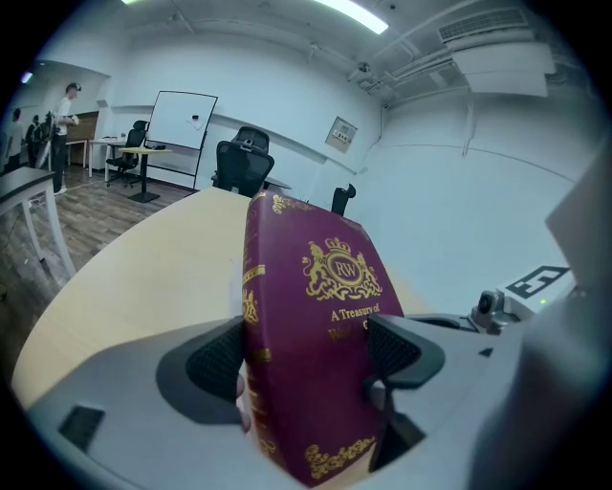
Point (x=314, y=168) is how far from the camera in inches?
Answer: 96.9
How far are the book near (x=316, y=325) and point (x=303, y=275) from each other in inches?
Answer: 1.2
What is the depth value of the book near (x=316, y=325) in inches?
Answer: 3.0
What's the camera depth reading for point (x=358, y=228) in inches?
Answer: 5.4
